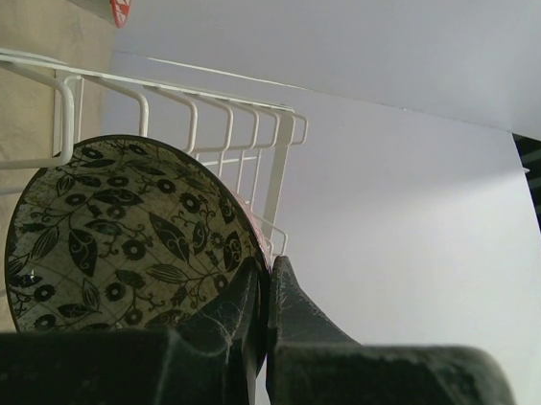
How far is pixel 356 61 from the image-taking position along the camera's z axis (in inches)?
25.76

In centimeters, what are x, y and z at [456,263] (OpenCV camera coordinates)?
(37.4, 12.4, 73.2)

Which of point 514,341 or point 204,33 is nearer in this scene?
point 204,33

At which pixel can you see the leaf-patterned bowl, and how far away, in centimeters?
(120,235), 17.9 centimeters

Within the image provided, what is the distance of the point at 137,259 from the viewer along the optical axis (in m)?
0.18

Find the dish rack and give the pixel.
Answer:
[222, 120]

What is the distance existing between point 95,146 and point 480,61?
0.70 metres

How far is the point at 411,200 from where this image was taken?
738mm

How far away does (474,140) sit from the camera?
84.1 cm

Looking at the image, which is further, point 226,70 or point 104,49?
point 226,70

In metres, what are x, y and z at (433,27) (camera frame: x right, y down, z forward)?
(0.255, -0.276, 0.568)

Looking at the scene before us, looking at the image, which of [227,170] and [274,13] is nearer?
[274,13]

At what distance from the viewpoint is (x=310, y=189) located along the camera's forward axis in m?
0.68

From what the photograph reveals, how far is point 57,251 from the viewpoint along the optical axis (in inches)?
6.83

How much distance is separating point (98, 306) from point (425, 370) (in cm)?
18.0

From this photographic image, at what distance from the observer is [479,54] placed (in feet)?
2.04

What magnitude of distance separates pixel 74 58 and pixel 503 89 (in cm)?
75.5

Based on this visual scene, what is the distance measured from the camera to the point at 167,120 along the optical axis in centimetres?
62.7

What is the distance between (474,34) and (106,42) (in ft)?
1.83
